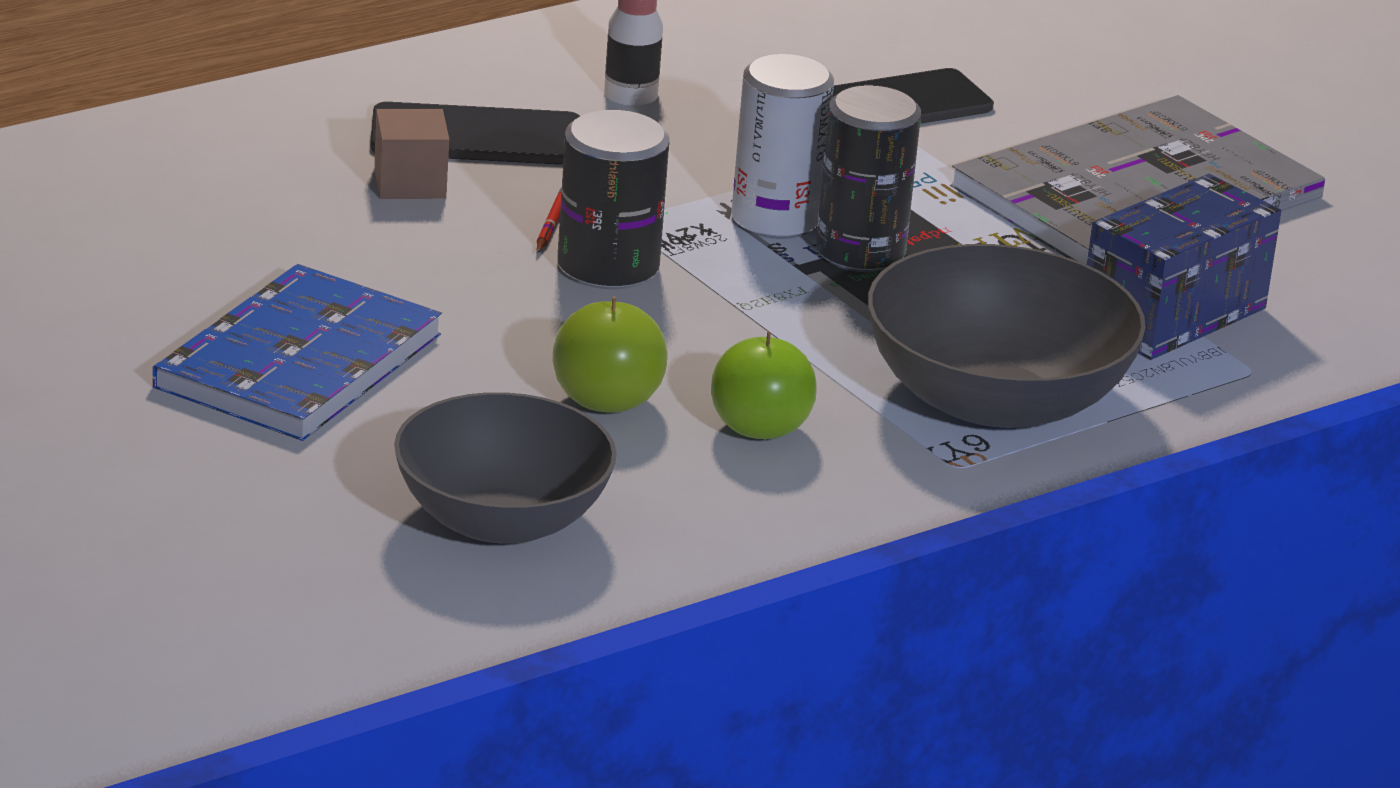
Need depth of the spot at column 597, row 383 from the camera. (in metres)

Somewhere near 2.88 m.

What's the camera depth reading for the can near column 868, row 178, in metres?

Roughly 3.07 m.

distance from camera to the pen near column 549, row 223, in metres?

Roughly 3.13 m from the viewpoint.

